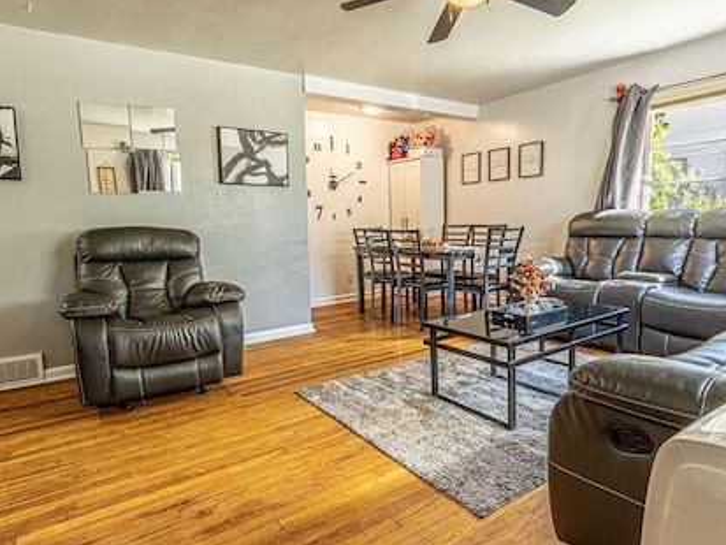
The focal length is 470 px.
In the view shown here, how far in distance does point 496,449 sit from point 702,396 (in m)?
1.16

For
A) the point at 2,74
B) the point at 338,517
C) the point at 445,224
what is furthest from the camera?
the point at 445,224

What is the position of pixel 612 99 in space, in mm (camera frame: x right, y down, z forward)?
(2249, -1559, 4243)

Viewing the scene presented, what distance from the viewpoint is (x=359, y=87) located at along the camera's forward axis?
446 cm

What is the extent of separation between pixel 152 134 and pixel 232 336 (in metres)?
1.69

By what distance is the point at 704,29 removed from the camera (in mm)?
3397

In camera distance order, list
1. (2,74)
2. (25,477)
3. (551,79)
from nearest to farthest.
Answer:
(25,477)
(2,74)
(551,79)

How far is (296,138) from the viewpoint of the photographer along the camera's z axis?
4.11 metres

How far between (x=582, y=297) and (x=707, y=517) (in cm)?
291

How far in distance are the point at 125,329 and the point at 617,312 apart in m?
2.71

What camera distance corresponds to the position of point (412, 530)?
159 cm

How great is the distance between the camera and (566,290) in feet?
11.6

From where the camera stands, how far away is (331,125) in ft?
18.7

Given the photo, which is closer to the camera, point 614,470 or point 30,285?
point 614,470

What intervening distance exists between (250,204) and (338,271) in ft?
7.05

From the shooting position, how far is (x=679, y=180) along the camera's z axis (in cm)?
403

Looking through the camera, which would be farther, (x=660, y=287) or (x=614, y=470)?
(x=660, y=287)

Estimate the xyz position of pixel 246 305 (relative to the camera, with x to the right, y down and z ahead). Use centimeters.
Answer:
(-98, 27, 397)

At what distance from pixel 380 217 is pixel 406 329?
2.36 m

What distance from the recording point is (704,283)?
331 cm

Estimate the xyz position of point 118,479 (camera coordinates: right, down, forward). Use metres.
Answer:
(-1.01, 0.85, 1.94)

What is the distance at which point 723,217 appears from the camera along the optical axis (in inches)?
133

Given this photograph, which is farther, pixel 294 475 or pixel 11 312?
pixel 11 312
